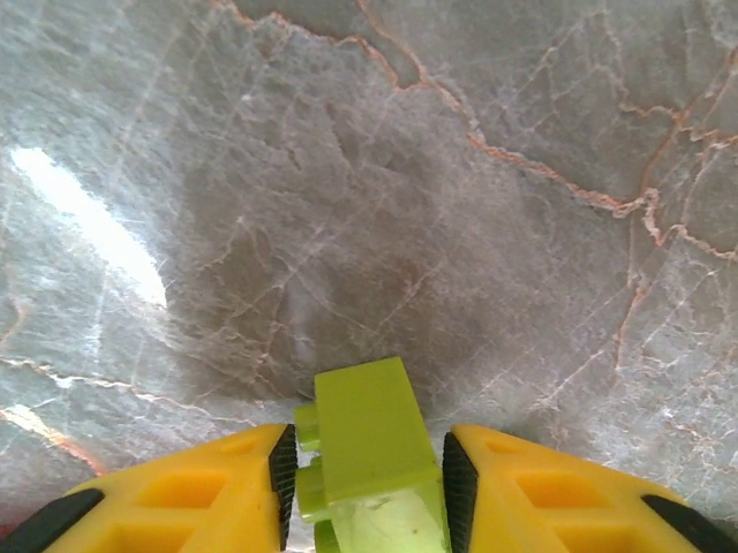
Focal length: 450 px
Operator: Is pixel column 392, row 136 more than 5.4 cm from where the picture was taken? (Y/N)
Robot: Y
